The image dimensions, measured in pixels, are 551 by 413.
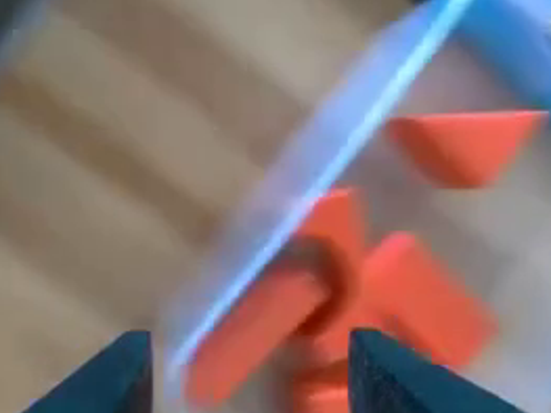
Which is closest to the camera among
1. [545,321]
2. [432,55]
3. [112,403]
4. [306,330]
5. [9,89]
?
[112,403]

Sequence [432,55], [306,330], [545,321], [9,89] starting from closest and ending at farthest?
1. [9,89]
2. [306,330]
3. [432,55]
4. [545,321]

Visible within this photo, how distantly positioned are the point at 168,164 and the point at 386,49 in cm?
9.5

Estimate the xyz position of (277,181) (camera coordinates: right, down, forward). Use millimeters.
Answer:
(0, -10, 275)

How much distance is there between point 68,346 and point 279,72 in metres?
0.138

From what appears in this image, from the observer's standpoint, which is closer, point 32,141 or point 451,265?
point 32,141

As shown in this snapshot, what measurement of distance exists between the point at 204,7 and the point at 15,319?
14.1 cm

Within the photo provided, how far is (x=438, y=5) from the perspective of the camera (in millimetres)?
240

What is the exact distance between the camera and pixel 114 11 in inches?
10.14

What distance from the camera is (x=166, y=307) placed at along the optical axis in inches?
10.51

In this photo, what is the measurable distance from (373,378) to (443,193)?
0.228 meters

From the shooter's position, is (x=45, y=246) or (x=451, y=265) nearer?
(x=45, y=246)

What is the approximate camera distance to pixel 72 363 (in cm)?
25.4

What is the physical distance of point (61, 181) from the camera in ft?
0.826

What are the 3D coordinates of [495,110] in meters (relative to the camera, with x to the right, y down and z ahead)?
(0.095, -0.042, 0.315)

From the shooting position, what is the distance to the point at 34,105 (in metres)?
0.248

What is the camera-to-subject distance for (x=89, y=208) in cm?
25.5

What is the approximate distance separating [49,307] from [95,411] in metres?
0.191

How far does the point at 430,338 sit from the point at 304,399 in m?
0.055

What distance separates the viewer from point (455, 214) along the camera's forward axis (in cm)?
31.3

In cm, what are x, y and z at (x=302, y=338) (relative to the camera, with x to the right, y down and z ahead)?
(1.0, 5.2, 27.0)

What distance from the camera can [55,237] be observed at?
0.824 feet
